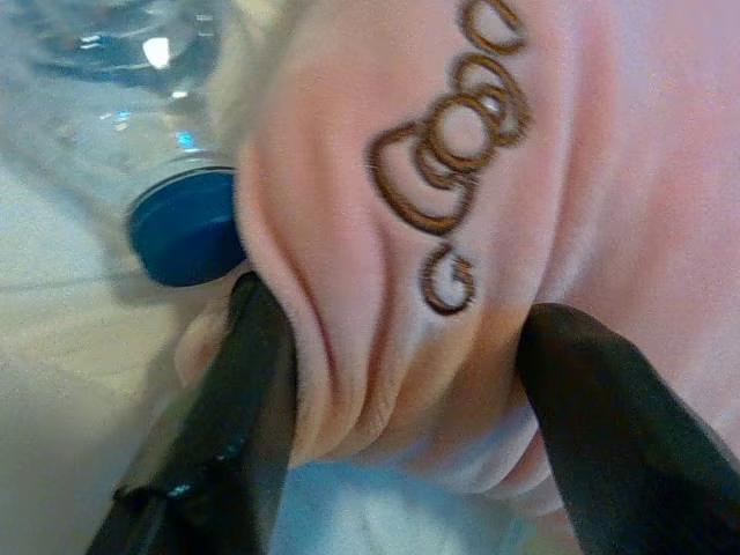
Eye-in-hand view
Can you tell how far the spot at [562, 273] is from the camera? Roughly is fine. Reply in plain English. Seen from the camera, the spot at [562, 273] lies at a depth of 9 centimetres.
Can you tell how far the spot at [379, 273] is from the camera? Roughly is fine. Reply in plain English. Seen from the camera, the spot at [379, 273] lies at a depth of 8 centimetres.
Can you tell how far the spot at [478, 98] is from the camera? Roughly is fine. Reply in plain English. Seen from the camera, the spot at [478, 98] lies at a depth of 8 centimetres.
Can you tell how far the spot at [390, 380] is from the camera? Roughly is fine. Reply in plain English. Seen from the camera, the spot at [390, 380] lies at a depth of 8 centimetres.
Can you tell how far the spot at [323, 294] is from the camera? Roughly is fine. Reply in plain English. Seen from the camera, the spot at [323, 294] lies at a depth of 8 centimetres.
